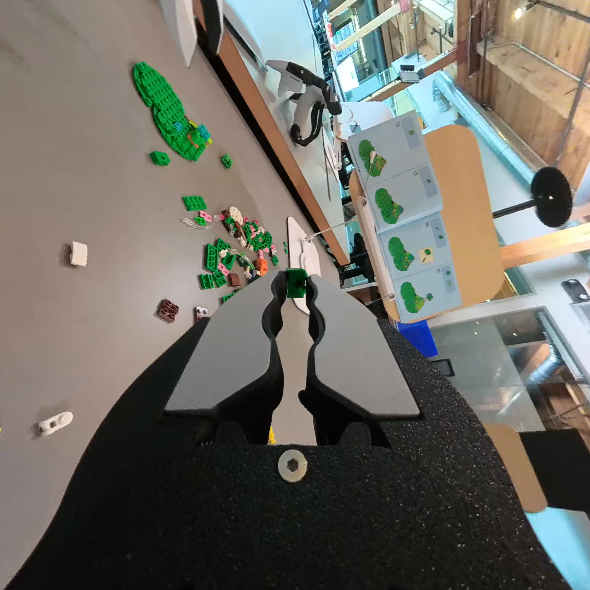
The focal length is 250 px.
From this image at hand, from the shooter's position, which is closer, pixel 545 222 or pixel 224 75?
pixel 224 75

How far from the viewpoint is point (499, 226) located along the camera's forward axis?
3.898 meters

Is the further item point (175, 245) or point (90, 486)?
point (175, 245)

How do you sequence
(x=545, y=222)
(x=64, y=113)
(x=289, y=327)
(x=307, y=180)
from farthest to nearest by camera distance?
(x=545, y=222), (x=307, y=180), (x=289, y=327), (x=64, y=113)

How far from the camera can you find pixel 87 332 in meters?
0.168

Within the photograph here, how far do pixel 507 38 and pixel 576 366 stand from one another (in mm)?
5264

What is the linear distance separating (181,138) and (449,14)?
23.513ft

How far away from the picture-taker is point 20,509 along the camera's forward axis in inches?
4.89

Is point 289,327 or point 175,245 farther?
point 289,327

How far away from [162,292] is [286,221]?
14.50 inches

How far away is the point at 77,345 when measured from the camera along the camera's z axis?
0.162 metres

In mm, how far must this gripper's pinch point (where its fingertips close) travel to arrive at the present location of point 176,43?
218

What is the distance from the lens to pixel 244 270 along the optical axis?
1.160 feet

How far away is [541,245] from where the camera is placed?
7.808 ft

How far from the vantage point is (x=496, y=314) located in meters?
3.417

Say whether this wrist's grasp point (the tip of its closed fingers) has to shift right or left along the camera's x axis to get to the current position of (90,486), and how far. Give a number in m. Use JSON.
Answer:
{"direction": "left", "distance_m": 0.041}

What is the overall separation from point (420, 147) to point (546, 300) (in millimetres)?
4123

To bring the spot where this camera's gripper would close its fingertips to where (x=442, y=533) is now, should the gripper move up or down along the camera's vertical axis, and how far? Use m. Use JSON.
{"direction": "down", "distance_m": 0.050}

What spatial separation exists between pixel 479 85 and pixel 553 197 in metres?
5.113

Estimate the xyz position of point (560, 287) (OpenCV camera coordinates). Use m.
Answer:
(3.432, -0.097, 3.205)

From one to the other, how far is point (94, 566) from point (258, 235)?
39.7 centimetres

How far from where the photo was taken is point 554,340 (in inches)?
122.02

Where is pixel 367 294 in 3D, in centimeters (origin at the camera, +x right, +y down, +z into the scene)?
(91.0, -0.6, 310.0)

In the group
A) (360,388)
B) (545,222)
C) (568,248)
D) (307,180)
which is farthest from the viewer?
(568,248)

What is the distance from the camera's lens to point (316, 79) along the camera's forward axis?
20.28 inches

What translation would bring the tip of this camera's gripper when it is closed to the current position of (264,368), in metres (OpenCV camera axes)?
(-0.009, 0.032, -0.069)

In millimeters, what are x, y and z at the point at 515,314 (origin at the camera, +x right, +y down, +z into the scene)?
(3025, 264, 3396)
